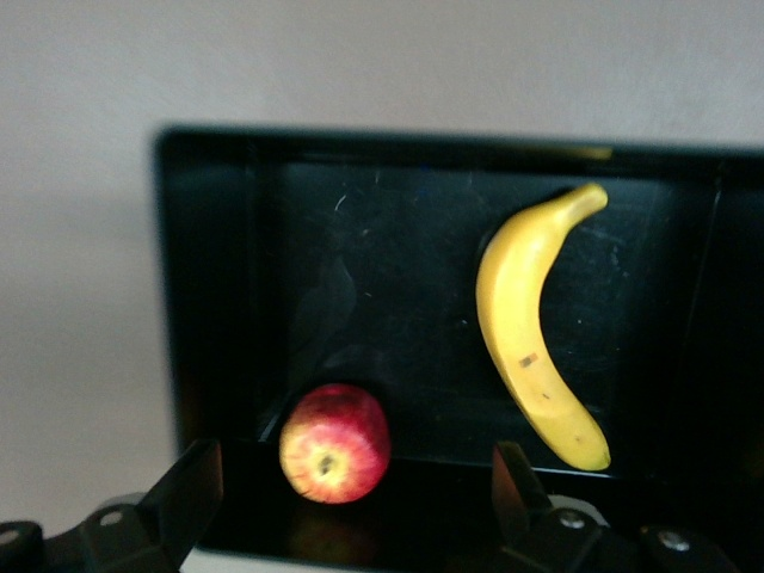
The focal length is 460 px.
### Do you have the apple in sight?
yes

